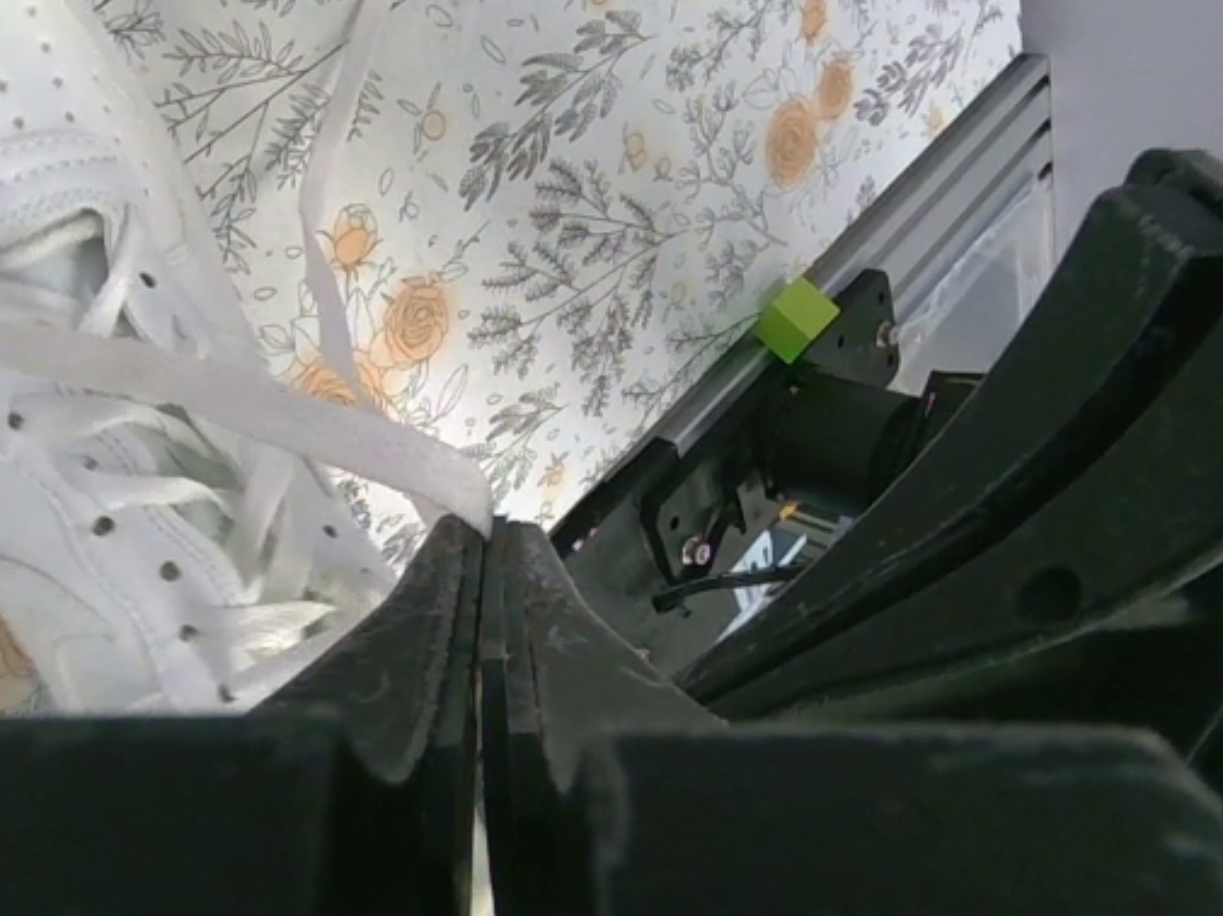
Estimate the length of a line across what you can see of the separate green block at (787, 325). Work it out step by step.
True size ≈ 3.8 cm
Edge pixels: (767, 346), (822, 291)
Size in pixels = √((822 - 767)² + (346 - 291)²) = 78 px
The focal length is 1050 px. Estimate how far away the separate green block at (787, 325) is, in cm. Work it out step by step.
Depth = focal length × true size / size in pixels = 1050 × 3.8 / 78 = 51.2 cm
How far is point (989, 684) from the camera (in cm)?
14.7
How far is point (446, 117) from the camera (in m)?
0.343
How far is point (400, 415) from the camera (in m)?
0.358
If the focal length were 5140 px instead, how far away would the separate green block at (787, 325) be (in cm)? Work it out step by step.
Depth = focal length × true size / size in pixels = 5140 × 3.8 / 78 = 250.4 cm
